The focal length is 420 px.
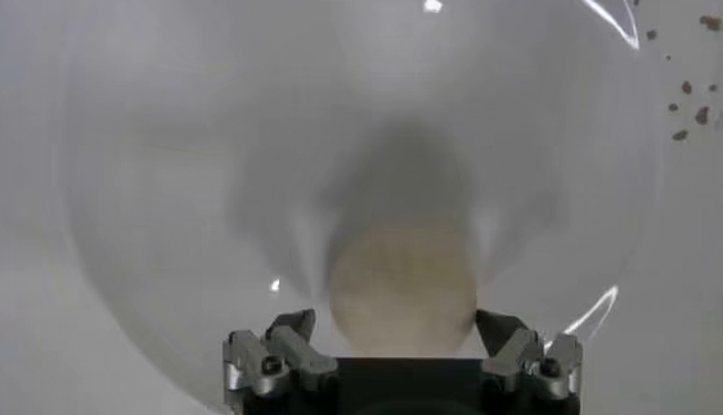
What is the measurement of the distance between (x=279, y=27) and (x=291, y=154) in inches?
2.75

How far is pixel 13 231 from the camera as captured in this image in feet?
0.77

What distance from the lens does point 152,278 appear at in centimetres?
23.6

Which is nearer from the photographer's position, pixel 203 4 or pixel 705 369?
pixel 203 4

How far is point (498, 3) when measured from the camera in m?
0.24

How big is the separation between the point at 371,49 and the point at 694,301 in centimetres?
26.0

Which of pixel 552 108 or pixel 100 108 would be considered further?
pixel 552 108

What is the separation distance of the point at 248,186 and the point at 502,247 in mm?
153

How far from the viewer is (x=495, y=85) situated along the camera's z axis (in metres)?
0.24

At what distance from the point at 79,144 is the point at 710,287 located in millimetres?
383

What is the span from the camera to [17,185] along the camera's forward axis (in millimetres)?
235

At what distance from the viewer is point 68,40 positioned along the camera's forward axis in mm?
234

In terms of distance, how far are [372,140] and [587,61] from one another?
13.2 cm

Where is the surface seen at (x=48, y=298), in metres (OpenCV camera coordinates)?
(-0.174, 0.051, 0.237)

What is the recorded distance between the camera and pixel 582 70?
0.788ft

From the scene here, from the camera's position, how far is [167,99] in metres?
0.23

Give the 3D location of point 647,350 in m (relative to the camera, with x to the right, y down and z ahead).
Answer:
(0.186, 0.093, 0.262)

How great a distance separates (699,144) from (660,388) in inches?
6.30

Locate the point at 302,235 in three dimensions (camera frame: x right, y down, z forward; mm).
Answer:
(-34, 16, 244)

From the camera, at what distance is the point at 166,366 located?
0.24m

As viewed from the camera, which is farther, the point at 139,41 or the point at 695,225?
the point at 695,225
